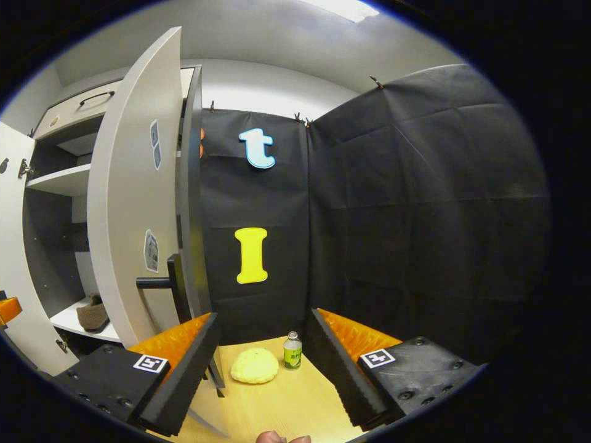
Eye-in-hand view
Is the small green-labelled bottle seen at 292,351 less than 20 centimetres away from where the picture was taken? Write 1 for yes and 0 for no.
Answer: 0
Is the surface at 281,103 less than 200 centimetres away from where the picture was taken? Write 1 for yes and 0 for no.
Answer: 1
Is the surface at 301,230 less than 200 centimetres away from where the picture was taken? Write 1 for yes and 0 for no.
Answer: 1
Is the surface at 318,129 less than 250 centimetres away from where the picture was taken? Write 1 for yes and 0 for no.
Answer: 1
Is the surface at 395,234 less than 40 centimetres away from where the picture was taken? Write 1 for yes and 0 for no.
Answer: 0
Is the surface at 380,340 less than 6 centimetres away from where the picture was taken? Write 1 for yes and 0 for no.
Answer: 0
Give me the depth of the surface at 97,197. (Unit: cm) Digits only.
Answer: 7.2
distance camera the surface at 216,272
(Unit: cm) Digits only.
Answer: 87.4
